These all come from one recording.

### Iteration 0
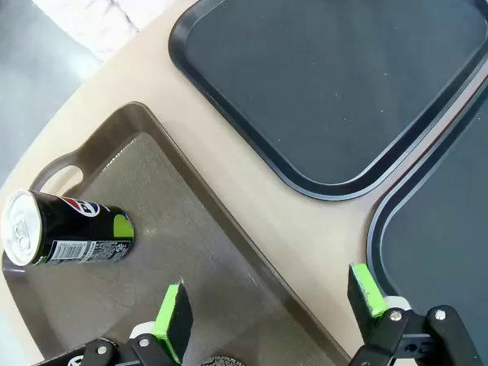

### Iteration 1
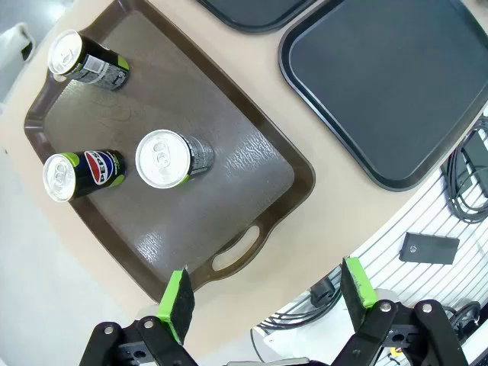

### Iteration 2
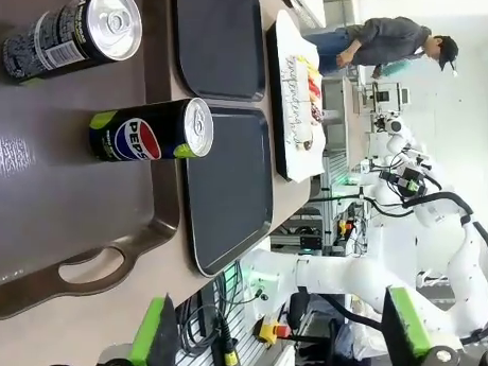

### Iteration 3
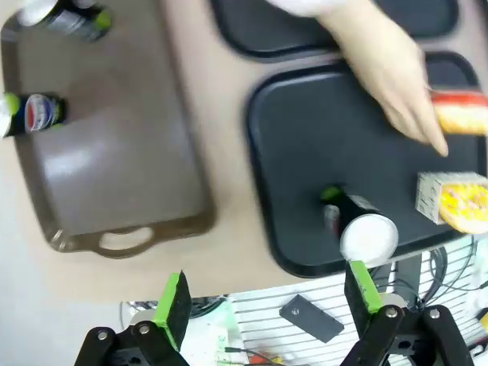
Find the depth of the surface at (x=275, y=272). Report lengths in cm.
38.2

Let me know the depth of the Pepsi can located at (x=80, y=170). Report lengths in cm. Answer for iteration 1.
25.6

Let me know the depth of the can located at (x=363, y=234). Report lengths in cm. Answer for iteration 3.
23.8

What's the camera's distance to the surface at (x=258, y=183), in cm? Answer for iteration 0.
25.0

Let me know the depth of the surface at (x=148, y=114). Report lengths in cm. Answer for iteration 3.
33.5

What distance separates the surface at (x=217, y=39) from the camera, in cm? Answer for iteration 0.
27.7

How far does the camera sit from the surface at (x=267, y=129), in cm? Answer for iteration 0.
25.3

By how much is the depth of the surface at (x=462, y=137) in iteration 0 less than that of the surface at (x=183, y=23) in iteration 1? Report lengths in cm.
10.9

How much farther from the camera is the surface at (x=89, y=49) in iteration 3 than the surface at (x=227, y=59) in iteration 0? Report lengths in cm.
4.5

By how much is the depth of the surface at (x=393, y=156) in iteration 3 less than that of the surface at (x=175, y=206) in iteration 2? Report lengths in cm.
13.4

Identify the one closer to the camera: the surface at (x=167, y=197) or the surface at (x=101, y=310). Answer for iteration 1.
surface at (x=167, y=197)

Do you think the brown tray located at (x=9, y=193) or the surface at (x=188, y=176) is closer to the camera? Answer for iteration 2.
brown tray located at (x=9, y=193)

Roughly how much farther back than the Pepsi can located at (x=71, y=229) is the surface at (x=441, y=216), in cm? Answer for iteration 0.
3.6

